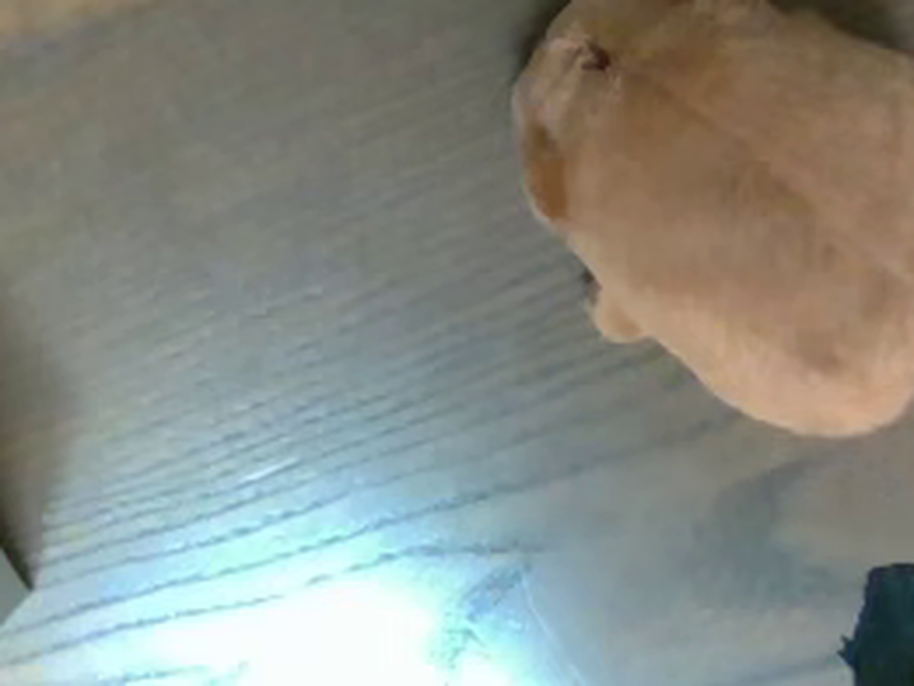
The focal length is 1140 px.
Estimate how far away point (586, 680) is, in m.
0.313
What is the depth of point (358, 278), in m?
0.312
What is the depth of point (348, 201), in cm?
31.1
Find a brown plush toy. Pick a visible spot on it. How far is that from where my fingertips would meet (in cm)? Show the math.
Where the fingertips would meet: pixel (309, 643), depth ≈ 9.5 cm
Brown plush toy: pixel (761, 166), depth ≈ 22.4 cm
Forward = object depth - fingertip depth = 22.4 - 9.5 = 12.9 cm
Right of the fingertips ≈ 8.9 cm
Down from the fingertips ≈ -4.7 cm
Straight-line distance = √(forward² + right² + down²) = √(12.9² + 8.9² + (-4.7)²) = 16.4 cm
